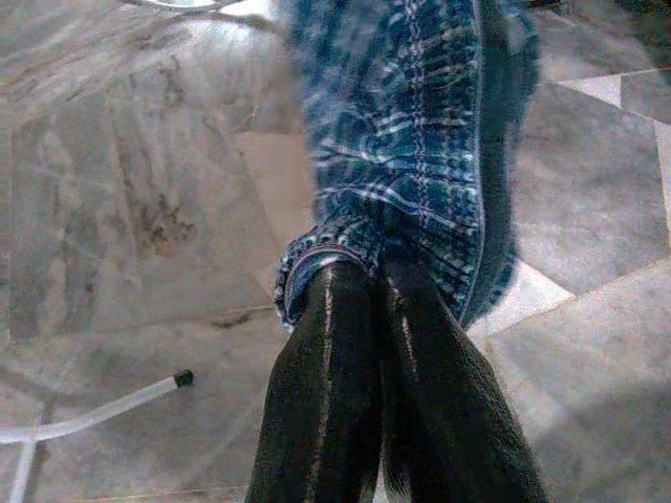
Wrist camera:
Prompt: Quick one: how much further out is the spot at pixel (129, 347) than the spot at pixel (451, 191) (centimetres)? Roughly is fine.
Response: 70 cm

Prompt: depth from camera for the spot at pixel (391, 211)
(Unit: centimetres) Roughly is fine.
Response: 11 cm

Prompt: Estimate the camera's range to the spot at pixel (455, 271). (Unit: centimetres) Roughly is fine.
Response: 10 cm

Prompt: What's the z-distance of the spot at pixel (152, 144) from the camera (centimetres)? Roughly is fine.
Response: 107 cm

